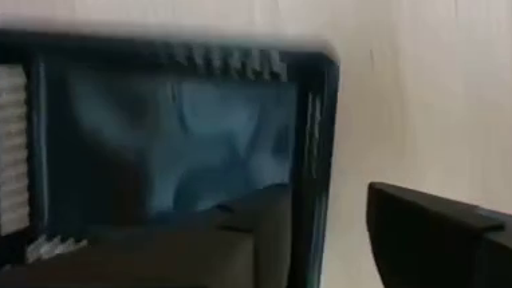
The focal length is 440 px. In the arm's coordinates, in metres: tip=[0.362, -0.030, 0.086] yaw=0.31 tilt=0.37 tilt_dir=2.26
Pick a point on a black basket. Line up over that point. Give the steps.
Black basket: pixel (111, 144)
Where the gripper would land: (338, 178)
Gap right in the picture ≈ -0.098 m
Gap up in the picture ≈ 0.016 m
Picture right, in the arm's axes = (cos(yaw), sin(yaw)) = (cos(0.31), sin(0.31)) = (0.952, 0.305)
Picture up, in the arm's axes = (-sin(yaw), cos(yaw)) = (-0.305, 0.952)
Move = gap right × picture right + gap up × picture up = -0.098 × (0.952, 0.305) + 0.016 × (-0.305, 0.952) = (-0.098, -0.015) m
Goal = tip + move = (0.362, -0.030) + (-0.098, -0.015) = (0.264, -0.045) m
Distance to move = √((-0.098)² + (-0.015)²) = 0.099 m
Lined up before moving (within 0.02 m)? 0.099 ≥ 0.02, so no
